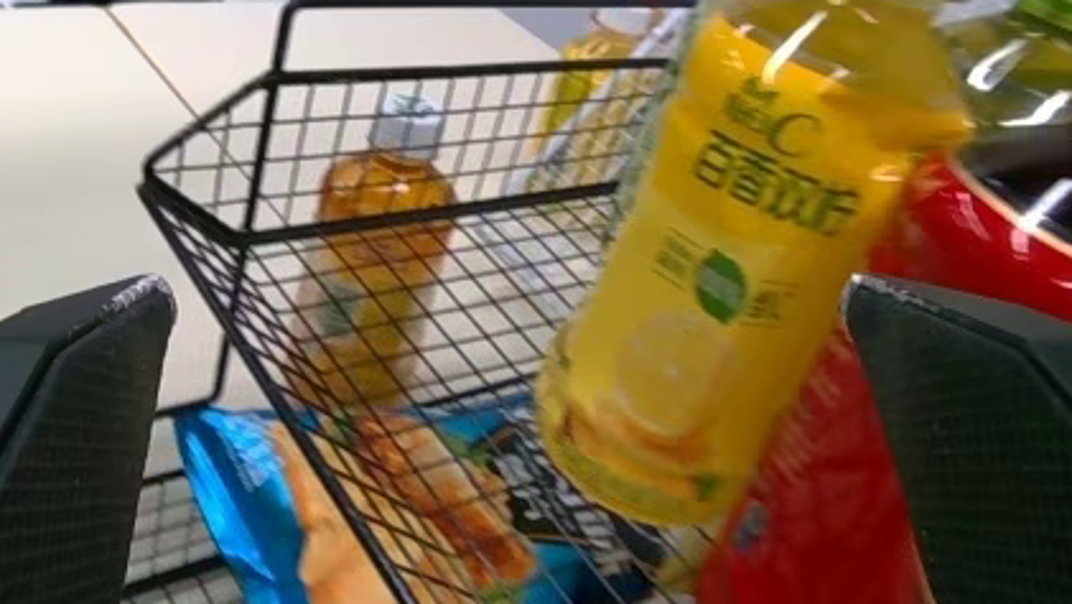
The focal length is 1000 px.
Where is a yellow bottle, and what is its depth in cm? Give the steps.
Location: (816, 95)
Edges: (662, 117), (867, 246)
Apparent size = √((867 - 662)² + (246 - 117)²) = 242 px
Physical size ≈ 4.9 cm
Depth = focal length × physical size / apparent size = 1000 × 4.9 / 242 = 20.2 cm
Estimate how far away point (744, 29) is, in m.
0.199
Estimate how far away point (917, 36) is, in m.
0.192
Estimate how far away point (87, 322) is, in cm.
8.0
